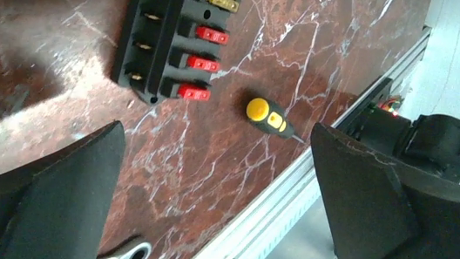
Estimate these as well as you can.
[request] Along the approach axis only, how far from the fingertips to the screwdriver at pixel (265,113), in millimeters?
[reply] 64 mm or so.
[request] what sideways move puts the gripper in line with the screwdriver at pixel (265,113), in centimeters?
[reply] Best guess: 4.1 cm right.
